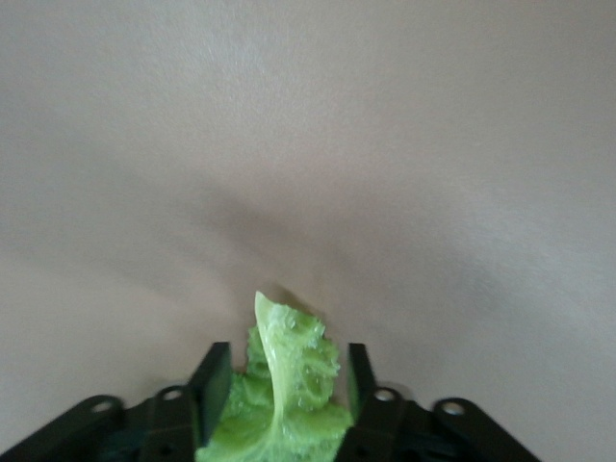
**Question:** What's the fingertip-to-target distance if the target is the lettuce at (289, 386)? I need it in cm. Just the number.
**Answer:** 4.2

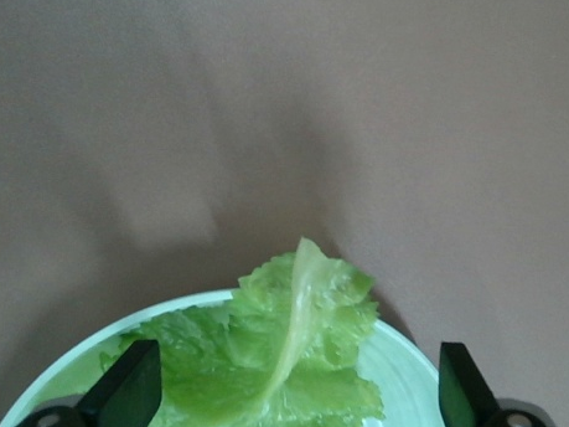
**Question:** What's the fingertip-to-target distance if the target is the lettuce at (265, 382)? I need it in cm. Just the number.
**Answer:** 2.6

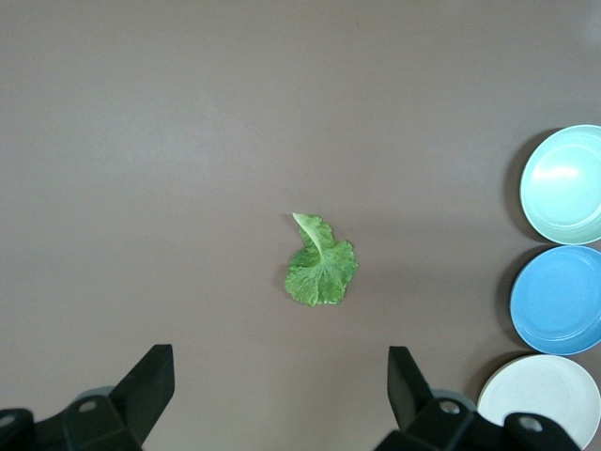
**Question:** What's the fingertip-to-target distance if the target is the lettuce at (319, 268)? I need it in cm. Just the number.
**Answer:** 44.8

